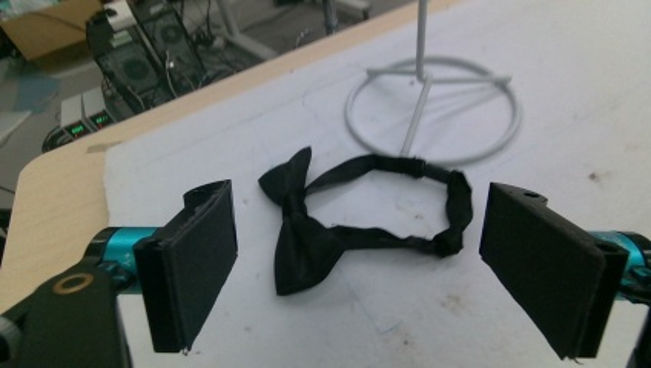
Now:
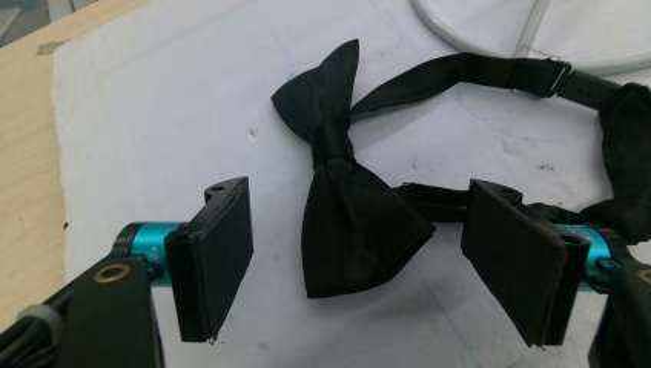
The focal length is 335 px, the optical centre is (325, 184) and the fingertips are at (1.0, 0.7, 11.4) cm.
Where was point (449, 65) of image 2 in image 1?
[364, 160]
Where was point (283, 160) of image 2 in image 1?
[264, 218]
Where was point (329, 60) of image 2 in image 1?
[294, 158]
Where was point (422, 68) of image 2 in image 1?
[349, 162]
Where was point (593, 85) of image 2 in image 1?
[438, 171]
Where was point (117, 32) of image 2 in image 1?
[154, 138]
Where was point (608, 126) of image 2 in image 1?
[449, 192]
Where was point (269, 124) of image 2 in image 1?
[256, 196]
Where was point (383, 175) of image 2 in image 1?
[322, 221]
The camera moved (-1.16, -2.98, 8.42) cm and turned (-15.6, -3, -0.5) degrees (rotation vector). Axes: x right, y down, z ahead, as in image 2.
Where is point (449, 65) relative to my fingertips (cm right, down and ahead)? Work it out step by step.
In image 1: (364, 160)
Lens distortion: small
Without the rotation = (364, 160) rotated by (15.6, 3, 0.5) degrees = (386, 64)
Disparity in x = 386 - 449 = -63 px
Pixels from centre = 386 - 325 = 61 px
Depth = (focal length * move right - pixels from centre * move ahead) / disparity = (335 * (-1.16) - 61 * 8.42) / (-63) = (-388.6 - 513.62) / (-63) = -902.22 / (-63) = 14.3 cm
Right of the camera = (x - centre x) * depth / focal length = (449 - 325) * 14.3 / 335 = 5.3 cm
Down from the camera = (y - centre y) * depth / focal length = (65 - 184) * 14.3 / 335 = -5.1 cm
Offset = (right, down, depth) - fingertips = (5.3, -5.1, 14.3) - (1.0, 0.7, 11.4) = (4.3, -5.8, 2.9) cm
Between the fingers? no
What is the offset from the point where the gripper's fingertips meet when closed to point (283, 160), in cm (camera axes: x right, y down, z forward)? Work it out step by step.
In image 1: (264, 218)
Lens distortion: small
Without the rotation = (264, 218) rotated by (15.6, 3, 0.5) degrees = (282, 126)
Disparity in y = 126 - 160 = -34 px
Pixels from centre = 126 - 184 = -58 px
Depth = (focal length * move down - pixels from centre * move ahead) / disparity = (335 * (-2.98) - (-58) * 8.42) / (-34) = (-998.3 - (-488.36)) / (-34) = -509.94 / (-34) = 15.0 cm
Right of the camera = (x - centre x) * depth / focal length = (283 - 325) * 15.0 / 335 = -1.9 cm
Down from the camera = (y - centre y) * depth / focal length = (160 - 184) * 15.0 / 335 = -1.1 cm
Offset = (right, down, depth) - fingertips = (-1.9, -1.1, 15.0) - (1.0, 0.7, 11.4) = (-2.9, -1.8, 3.6) cm
Between the fingers? no
